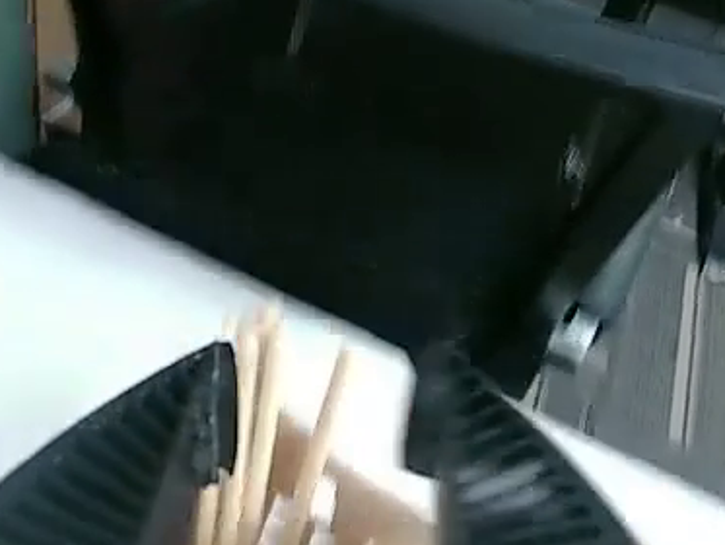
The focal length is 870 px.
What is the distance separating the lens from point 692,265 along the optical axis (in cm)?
167.7

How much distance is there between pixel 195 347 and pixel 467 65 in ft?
0.663

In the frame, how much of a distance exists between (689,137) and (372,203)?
0.213m

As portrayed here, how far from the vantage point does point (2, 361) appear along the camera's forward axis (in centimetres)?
40.9

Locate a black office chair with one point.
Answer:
[403, 127]

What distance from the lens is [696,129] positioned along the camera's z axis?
42.7cm

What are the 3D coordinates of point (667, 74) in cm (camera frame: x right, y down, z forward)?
(14.1, -9.2, 41.6)

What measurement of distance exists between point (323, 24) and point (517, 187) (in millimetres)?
144

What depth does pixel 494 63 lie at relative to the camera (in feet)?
1.472

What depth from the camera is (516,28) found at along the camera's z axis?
42.3 cm

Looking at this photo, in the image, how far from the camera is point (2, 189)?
48.7cm

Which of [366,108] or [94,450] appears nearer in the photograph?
[94,450]

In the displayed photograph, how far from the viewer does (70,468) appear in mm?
100

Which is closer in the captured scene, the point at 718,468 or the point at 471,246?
the point at 471,246

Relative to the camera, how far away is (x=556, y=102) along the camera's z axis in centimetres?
44.9

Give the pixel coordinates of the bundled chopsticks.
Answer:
[253,497]

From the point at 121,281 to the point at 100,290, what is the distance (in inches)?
0.52

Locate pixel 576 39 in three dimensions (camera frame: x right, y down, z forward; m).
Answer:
(0.101, -0.110, 0.421)

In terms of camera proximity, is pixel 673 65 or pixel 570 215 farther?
pixel 570 215
